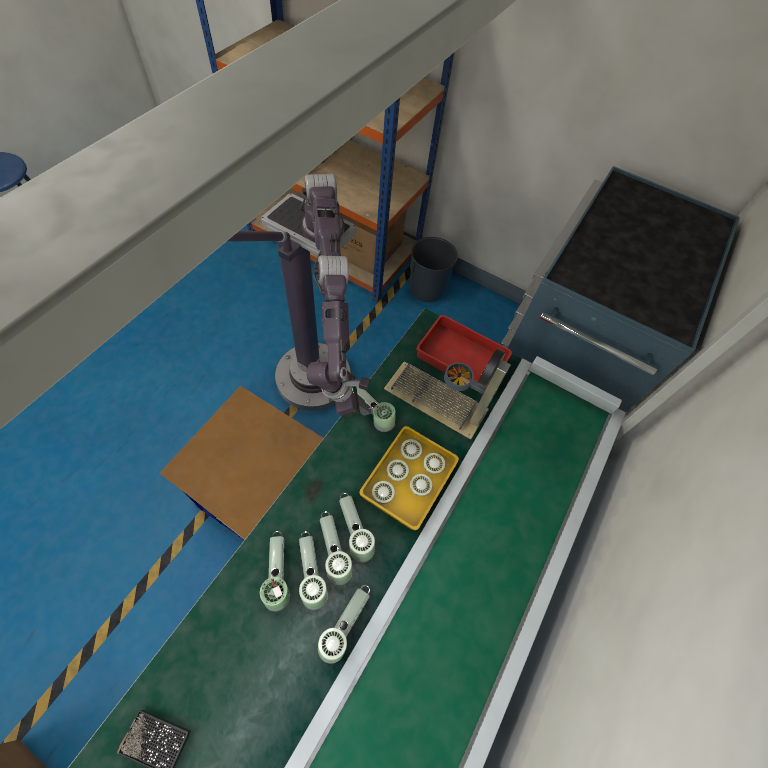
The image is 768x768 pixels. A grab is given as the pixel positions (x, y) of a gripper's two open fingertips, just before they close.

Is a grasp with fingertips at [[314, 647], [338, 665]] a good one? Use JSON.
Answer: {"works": true}

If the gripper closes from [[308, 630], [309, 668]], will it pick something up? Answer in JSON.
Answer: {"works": false, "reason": "misses"}

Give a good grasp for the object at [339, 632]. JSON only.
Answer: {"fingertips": [[318, 659], [346, 629]]}

